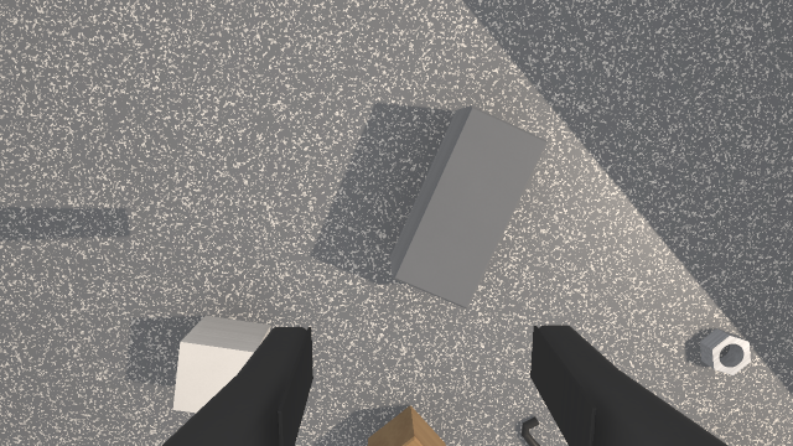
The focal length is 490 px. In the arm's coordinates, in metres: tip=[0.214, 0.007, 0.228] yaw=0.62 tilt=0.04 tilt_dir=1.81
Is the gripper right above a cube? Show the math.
Cube: at (213, 358)
Going straight down, the gripper lands at: (396, 229)
Gap right in the picture: about -0.082 m
Gap up in the picture: about -0.051 m
Picture right, in the arm's axes = (cos(yaw), sin(yaw)) = (cos(0.62), sin(0.62)) = (0.814, 0.581)
Picture up, in the arm's axes = (-sin(yaw), cos(yaw)) = (-0.581, 0.814)
Move = gap right * picture right + gap up * picture up = -0.082 * (0.814, 0.581) + (-0.051) * (-0.581, 0.814) = (-0.037, -0.089) m
Goal = tip + move = (0.214, 0.007) + (-0.037, -0.089) = (0.177, -0.082) m
Length of the move = sqrt((-0.037)^2 + (-0.089)^2) = 0.096 m
Lined up (within 0.02 m)? 0.096 >= 0.02, so no
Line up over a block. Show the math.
Block: at (465, 205)
Going straight down, the gripper lands at: (396, 229)
Gap right in the picture: about 0.027 m
Gap up in the picture: about 0.017 m
Picture right, in the arm's axes = (cos(yaw), sin(yaw)) = (cos(0.62), sin(0.62)) = (0.814, 0.581)
Picture up, in the arm's axes = (-sin(yaw), cos(yaw)) = (-0.581, 0.814)
Move = gap right * picture right + gap up * picture up = 0.027 * (0.814, 0.581) + 0.017 * (-0.581, 0.814) = (0.012, 0.030) m
Goal = tip + move = (0.214, 0.007) + (0.012, 0.030) = (0.226, 0.037) m
Length of the move = sqrt(0.012^2 + 0.030^2) = 0.032 m
Lined up before the move (within 0.02 m)? 0.032 >= 0.02, so no
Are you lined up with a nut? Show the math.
Nut: at (734, 354)
Going straight down, the gripper lands at: (396, 229)
Gap right in the picture: about 0.177 m
Gap up in the picture: about -0.067 m
Picture right, in the arm's axes = (cos(yaw), sin(yaw)) = (cos(0.62), sin(0.62)) = (0.814, 0.581)
Picture up, in the arm's axes = (-sin(yaw), cos(yaw)) = (-0.581, 0.814)
Move = gap right * picture right + gap up * picture up = 0.177 * (0.814, 0.581) + (-0.067) * (-0.581, 0.814) = (0.183, 0.048) m
Goal = tip + move = (0.214, 0.007) + (0.183, 0.048) = (0.397, 0.055) m
Length of the move = sqrt(0.183^2 + 0.048^2) = 0.189 m
Lined up (within 0.02 m)? 0.189 >= 0.02, so no
